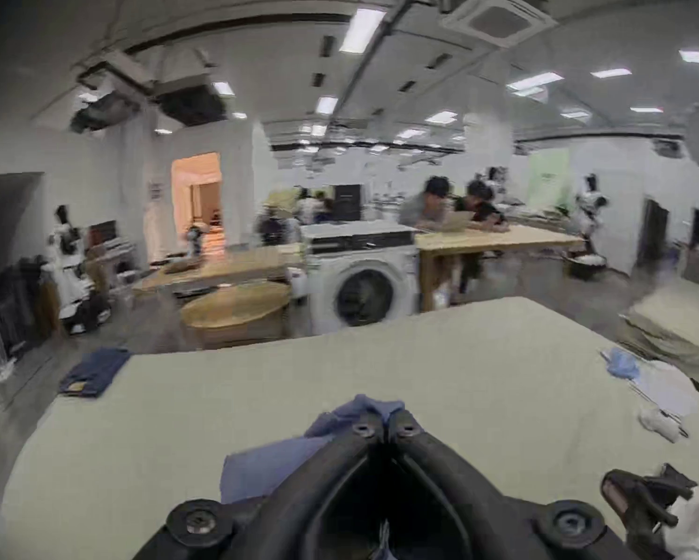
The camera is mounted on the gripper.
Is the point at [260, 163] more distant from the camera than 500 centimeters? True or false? true
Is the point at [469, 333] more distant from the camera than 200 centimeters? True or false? false
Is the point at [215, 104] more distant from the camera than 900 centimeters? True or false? false
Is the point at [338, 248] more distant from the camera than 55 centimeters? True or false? true
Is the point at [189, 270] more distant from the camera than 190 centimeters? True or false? false
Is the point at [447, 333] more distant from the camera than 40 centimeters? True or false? true
